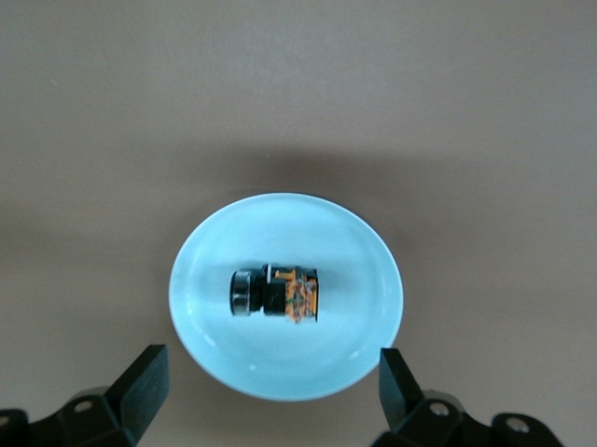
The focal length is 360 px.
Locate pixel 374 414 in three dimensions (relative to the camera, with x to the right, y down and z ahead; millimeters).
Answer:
(70, 180, 339)

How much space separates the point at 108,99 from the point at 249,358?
0.775 feet

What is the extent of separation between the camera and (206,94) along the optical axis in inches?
10.09

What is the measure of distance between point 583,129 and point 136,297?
372mm

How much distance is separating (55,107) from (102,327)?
0.607ft

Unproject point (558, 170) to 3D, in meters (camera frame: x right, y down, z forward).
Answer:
(0.193, -0.041, 0.267)

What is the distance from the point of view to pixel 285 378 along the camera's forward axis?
12.55 inches

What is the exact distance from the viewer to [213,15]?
241mm

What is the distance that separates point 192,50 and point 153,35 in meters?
0.028

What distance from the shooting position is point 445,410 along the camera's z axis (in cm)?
10.2

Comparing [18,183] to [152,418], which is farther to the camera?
[18,183]

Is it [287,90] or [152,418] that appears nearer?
[152,418]

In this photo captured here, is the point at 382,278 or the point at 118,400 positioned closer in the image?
the point at 118,400

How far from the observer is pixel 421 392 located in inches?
4.57

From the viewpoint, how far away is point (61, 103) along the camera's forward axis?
26.0cm

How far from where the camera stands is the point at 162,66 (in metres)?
0.251

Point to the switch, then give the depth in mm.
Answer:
(277,293), 270 mm

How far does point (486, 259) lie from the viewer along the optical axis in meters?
0.289
